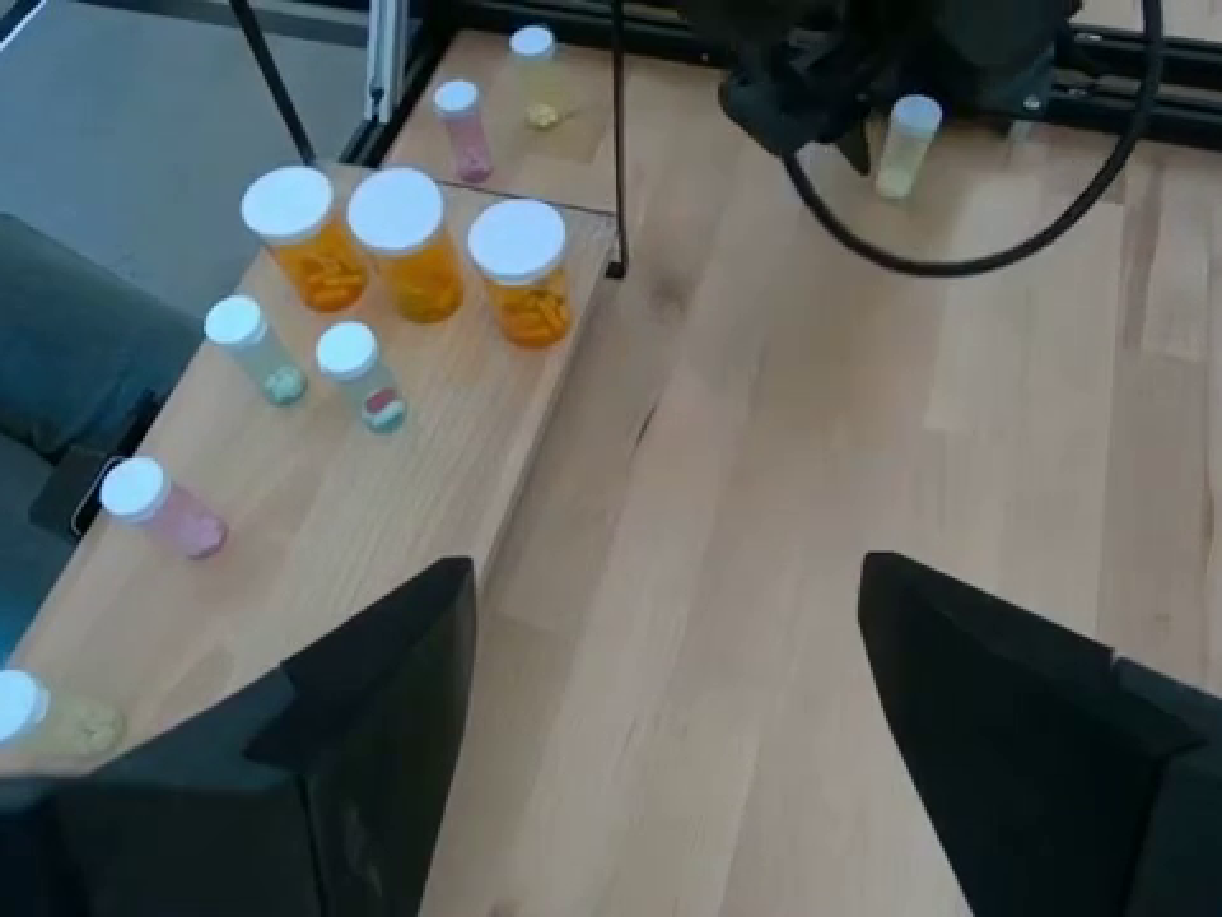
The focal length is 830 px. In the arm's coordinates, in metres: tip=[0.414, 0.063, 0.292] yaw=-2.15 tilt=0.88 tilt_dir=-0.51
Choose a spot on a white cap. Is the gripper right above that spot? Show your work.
White cap: at (518, 230)
Spot straight below the gripper: (684, 821)
Error right in the image ≈ -0.068 m
Error up in the image ≈ 0.240 m
Image right, in the arm's axes = (cos(yaw), sin(yaw)) = (cos(-2.15), sin(-2.15)) = (-0.547, -0.837)
Image up, in the arm's axes = (-sin(yaw), cos(yaw)) = (0.837, -0.547)
Move = error right × image right + error up × image up = -0.068 × (-0.547, -0.837) + 0.240 × (0.837, -0.547) = (0.238, -0.074) m
Goal = tip + move = (0.414, 0.063) + (0.238, -0.074) = (0.652, -0.011) m
Distance to move = √(0.238² + (-0.074)²) = 0.249 m
Lined up (within 0.02 m)? 0.249 ≥ 0.02, so no
